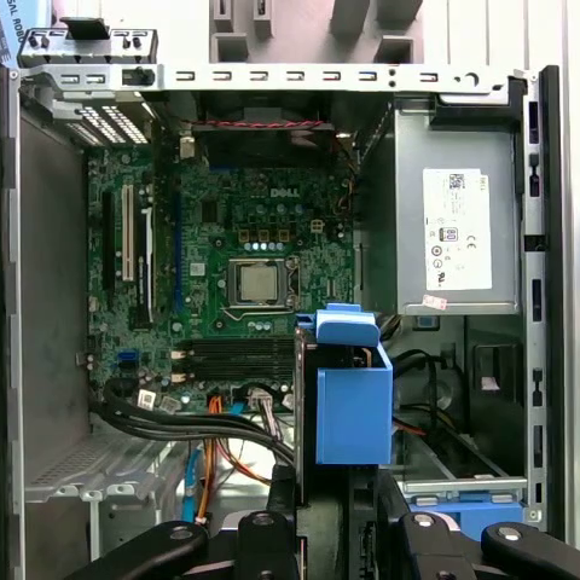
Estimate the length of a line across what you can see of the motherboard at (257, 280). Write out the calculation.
True span ≈ 24.2 cm
Opposite edges: (88, 278), (353, 282)
Span in pixels = √((353 - 88)² + (282 - 278)²) = 265 px
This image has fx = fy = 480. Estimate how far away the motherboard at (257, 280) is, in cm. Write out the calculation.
Distance from the camera = focal length · true span / span in pixels = 480 · 24.2 / 265 = 43.8 cm
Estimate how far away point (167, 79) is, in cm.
28.3
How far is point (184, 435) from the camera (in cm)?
36.7
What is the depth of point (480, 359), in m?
0.31
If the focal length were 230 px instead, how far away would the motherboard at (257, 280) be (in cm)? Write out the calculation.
Distance from the camera = focal length · true span / span in pixels = 230 · 24.2 / 265 = 21.0 cm
